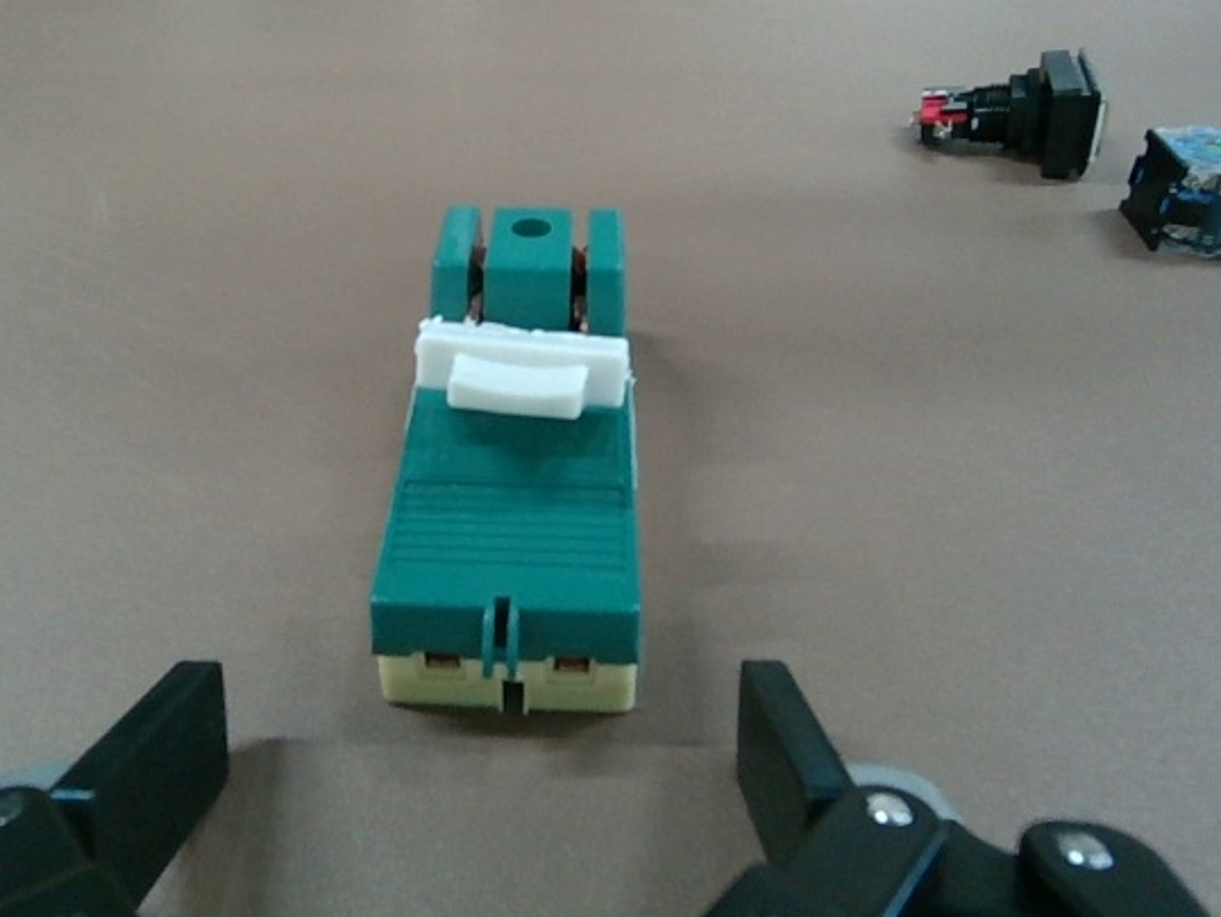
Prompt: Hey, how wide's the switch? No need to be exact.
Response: ~4 cm

